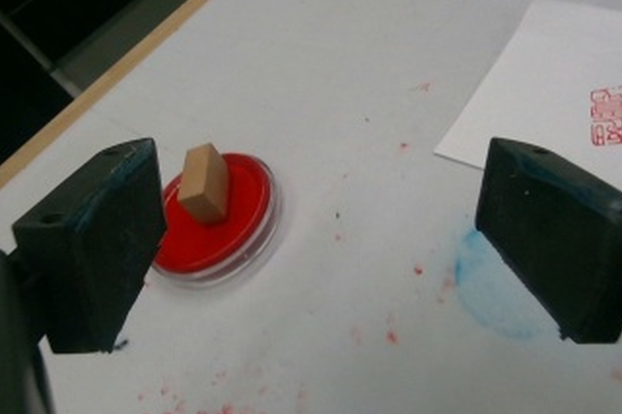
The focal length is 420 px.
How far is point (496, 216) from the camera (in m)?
0.096
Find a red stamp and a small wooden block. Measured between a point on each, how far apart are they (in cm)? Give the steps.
Red stamp: at (609, 98), depth ≈ 18.4 cm
Small wooden block: at (203, 185), depth ≈ 20.0 cm
Gap in the image plane ≈ 18.6 cm
Depth gap = 20.0 − 18.4 = 1.6 cm
Distance = √(gap in the image plane² + depth gap²) = √(18.6² + 1.6²) = 18.7 cm
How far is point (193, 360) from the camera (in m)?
0.188
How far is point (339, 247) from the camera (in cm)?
19.4
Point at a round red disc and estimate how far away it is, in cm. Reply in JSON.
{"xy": [197, 245], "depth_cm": 21.0}
